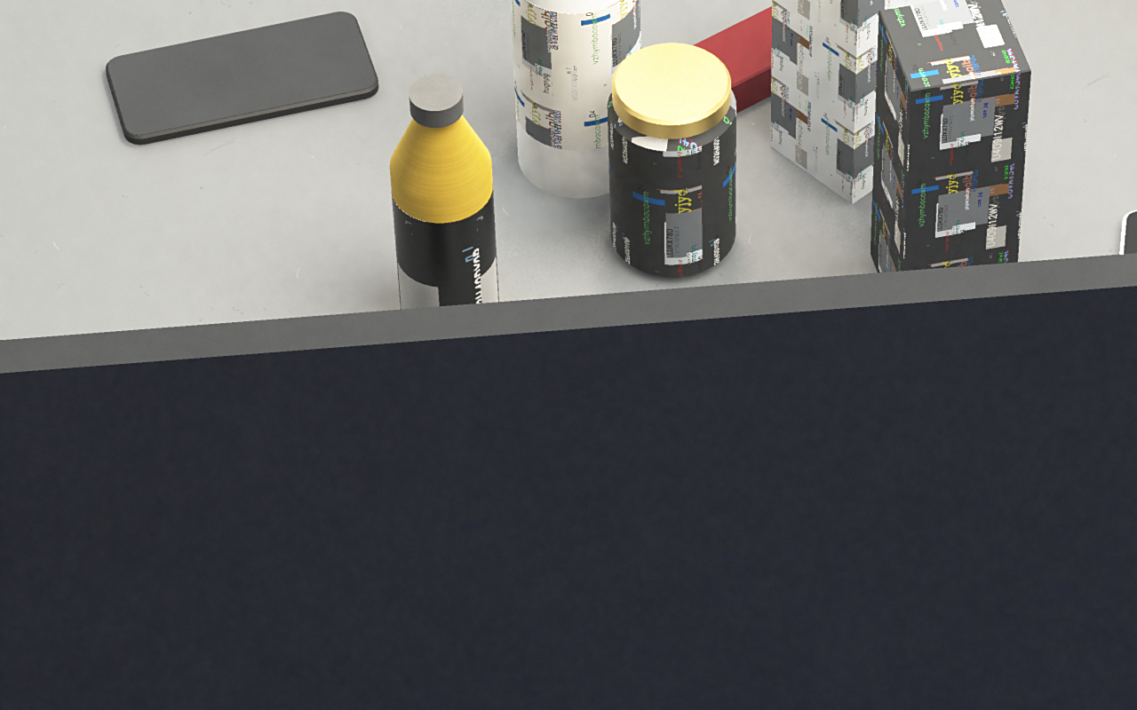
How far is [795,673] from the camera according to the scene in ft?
6.883

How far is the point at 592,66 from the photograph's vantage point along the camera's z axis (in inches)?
100.41

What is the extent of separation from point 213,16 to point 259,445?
0.842m

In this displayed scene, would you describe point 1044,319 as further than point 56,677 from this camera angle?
No

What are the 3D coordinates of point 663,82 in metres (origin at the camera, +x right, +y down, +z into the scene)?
(0.054, -0.156, 2.507)

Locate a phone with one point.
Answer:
(241, 77)

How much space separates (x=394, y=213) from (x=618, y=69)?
156 millimetres

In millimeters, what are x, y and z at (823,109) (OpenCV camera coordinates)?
(151, -145, 2586)

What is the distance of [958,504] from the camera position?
201.7 centimetres

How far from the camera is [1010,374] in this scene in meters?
1.955

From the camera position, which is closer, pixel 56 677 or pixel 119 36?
pixel 56 677

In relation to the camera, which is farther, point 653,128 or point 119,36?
point 119,36

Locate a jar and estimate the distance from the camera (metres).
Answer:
(672, 160), 2.502 metres

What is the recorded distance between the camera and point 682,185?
8.260 ft

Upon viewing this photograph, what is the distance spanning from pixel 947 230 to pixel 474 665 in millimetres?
536

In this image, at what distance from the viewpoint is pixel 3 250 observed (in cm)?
261.0

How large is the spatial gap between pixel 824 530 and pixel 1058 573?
12.0 centimetres

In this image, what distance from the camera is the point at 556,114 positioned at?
2.580 meters

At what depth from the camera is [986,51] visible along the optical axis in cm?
242.0
